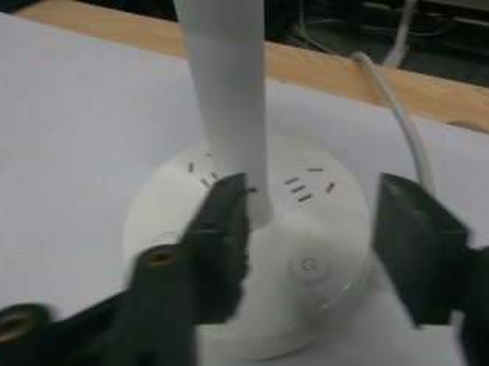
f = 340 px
(1) How much is the width of the round button at (x=308, y=263), in cm? Tell me briefly.
Solution: Something like 1.6 cm.
